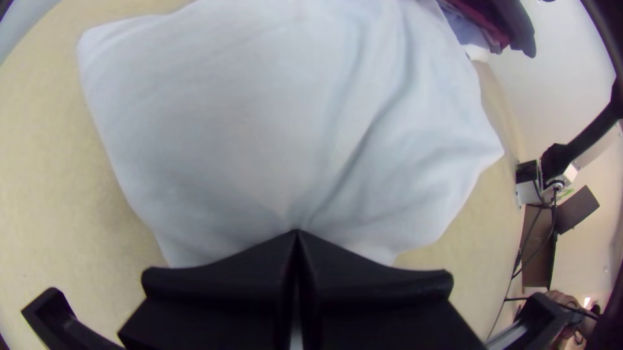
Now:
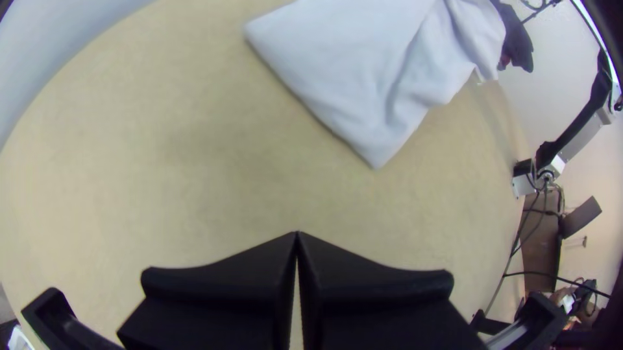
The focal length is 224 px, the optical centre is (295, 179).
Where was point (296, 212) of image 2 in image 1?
hidden
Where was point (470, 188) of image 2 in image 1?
[482, 217]
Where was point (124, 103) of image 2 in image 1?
out of view
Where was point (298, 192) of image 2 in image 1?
hidden
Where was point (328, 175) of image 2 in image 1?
hidden
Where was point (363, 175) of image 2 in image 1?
hidden
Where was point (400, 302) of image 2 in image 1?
on the gripper
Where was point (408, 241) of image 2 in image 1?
hidden
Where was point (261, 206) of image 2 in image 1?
hidden
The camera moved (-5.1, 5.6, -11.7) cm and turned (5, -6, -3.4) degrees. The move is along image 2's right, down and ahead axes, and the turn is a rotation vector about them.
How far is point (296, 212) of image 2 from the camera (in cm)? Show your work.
Same point in image 1: hidden, so can't triangulate
Depth by eye ≈ 19.9 cm
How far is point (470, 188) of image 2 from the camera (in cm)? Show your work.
Same point in image 1: (482, 217)
Lens distortion: too large to triangulate
Depth by eye ≈ 27.1 cm
